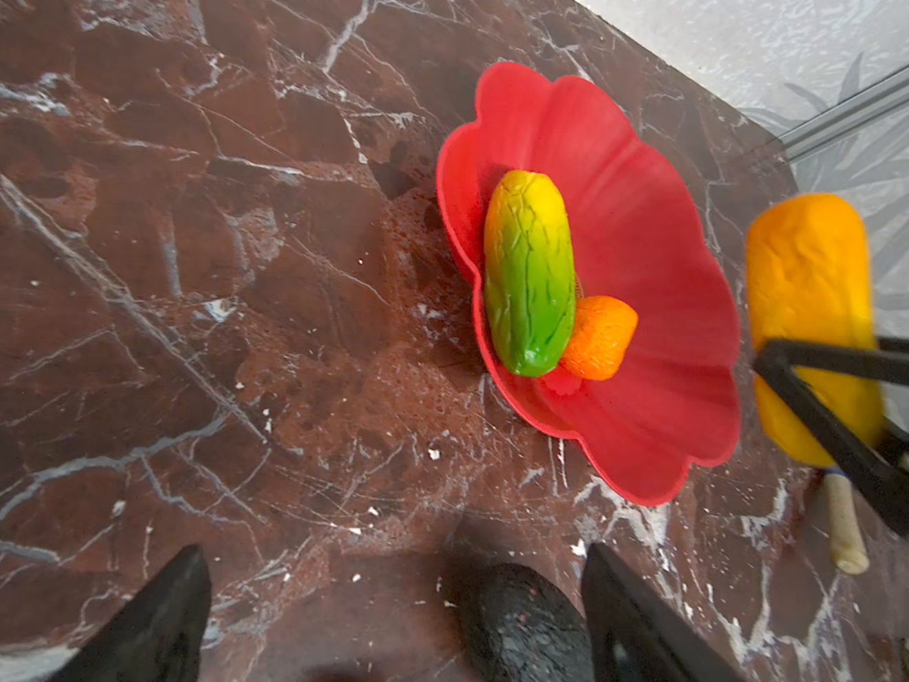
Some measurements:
(1) Scanning the image from right to left, would you reach the orange ball after or before the gripper?
Solution: before
(2) Would the left arm have the shorter reach to the orange ball, if arms stood at the photo's left and right edges?
Solution: no
(3) Which side border of the image, left or right, has less space between it and the red scalloped fruit bowl at 653,421?
Solution: right
